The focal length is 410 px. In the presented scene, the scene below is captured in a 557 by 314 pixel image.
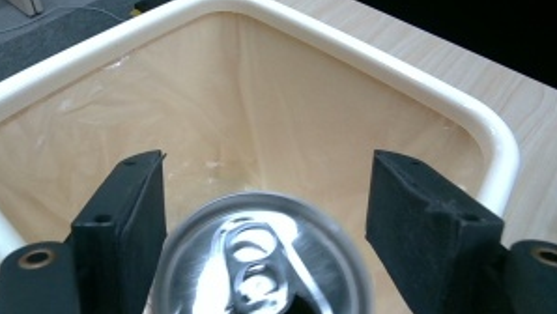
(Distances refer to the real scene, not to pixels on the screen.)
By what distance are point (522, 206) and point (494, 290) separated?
0.296 meters

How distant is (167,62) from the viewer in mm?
193

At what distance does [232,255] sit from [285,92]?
0.459ft

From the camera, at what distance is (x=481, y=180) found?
15.0cm

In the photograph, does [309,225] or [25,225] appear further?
[25,225]

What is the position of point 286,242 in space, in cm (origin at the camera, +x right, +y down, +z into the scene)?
(0.2, 1.9, 9.4)

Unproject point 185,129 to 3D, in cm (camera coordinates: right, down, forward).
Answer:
(-5.4, -1.6, 23.3)

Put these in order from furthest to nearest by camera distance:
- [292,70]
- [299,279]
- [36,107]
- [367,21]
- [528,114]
[367,21]
[528,114]
[292,70]
[36,107]
[299,279]

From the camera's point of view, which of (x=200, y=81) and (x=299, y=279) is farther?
(x=200, y=81)

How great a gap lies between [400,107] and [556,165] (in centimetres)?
25.4

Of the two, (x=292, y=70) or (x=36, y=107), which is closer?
(x=36, y=107)

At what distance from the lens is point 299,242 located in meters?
0.094

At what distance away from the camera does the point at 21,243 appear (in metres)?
0.100

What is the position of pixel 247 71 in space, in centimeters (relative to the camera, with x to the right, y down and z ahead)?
(-1.7, -4.7, 22.3)

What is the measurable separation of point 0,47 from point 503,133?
155.4 cm

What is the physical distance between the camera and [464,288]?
0.254ft

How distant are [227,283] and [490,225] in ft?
0.170

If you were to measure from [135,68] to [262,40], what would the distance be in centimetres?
6.5

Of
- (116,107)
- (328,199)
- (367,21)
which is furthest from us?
(367,21)

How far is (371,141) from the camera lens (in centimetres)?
20.4

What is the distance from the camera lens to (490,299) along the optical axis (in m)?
0.074

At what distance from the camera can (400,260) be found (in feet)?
0.306

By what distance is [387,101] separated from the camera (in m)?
0.184
